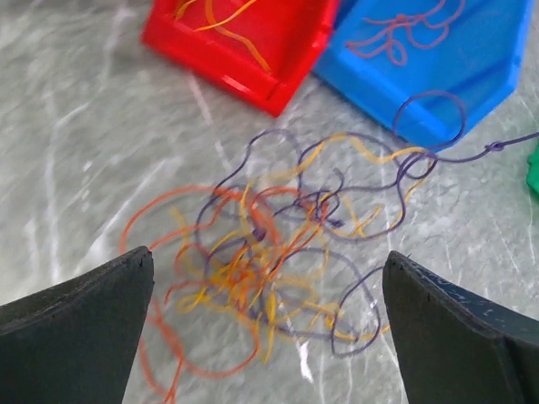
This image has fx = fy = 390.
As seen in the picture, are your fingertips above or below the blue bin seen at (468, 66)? Below
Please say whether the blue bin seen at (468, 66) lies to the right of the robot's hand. Yes
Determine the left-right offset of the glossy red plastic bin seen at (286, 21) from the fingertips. 0.005 m right
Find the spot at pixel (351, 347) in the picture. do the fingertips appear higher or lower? Higher
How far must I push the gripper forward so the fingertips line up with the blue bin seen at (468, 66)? About 0.281 m
